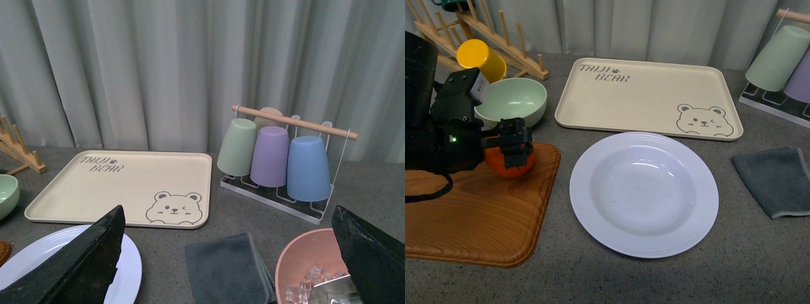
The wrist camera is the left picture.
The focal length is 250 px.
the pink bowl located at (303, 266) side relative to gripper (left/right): right
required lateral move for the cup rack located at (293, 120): right
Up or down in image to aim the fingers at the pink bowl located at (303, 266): down
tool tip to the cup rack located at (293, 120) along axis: 397 mm
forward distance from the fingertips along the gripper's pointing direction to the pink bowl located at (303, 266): 158 mm
